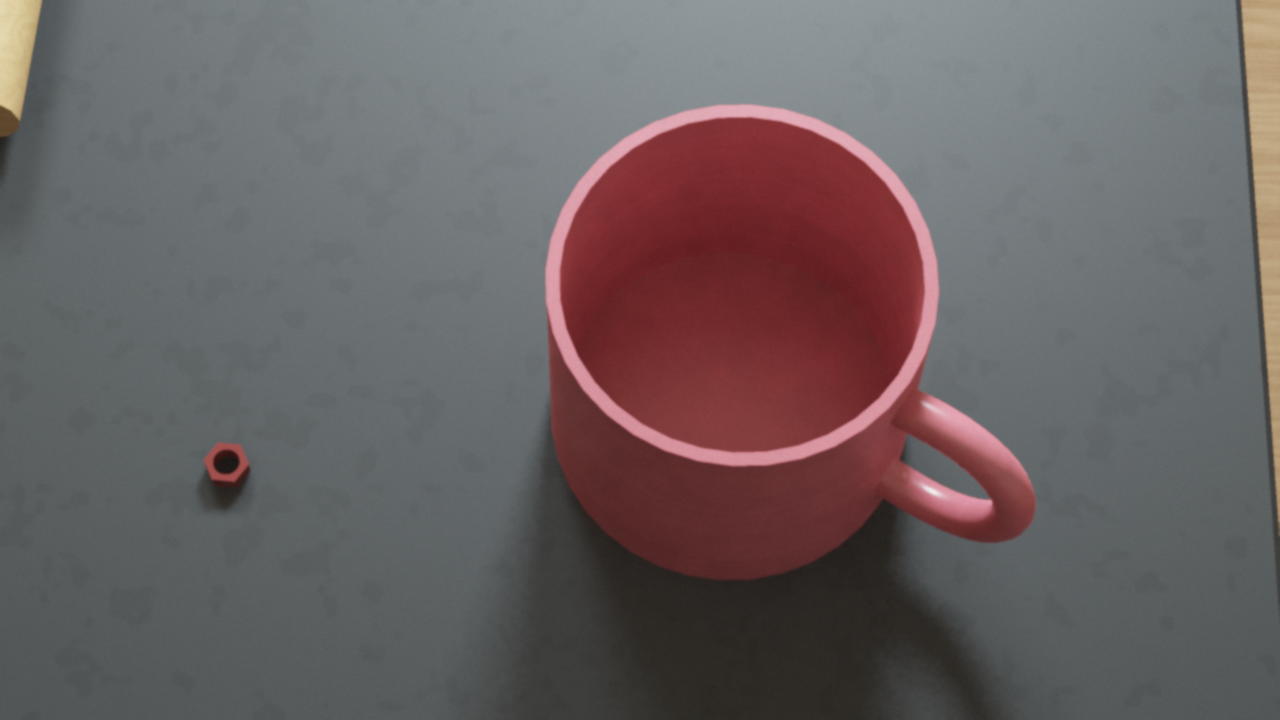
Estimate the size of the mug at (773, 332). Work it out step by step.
Physical size ~ 11.5 cm
Edges: (740, 105), (808, 562)
Apparent size = sqrt((808 - 740)**2 + (562 - 105)**2) = 462 px
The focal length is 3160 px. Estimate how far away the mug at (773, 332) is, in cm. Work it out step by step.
Distance from the camera = focal length * physical size / apparent size = 3160 * 11.5 / 462 = 78.7 cm
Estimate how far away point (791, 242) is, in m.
0.78
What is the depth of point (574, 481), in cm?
76.6
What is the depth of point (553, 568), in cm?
76.7
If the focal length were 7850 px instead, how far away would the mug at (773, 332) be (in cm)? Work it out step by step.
Distance from the camera = focal length * physical size / apparent size = 7850 * 11.5 / 462 = 195.4 cm
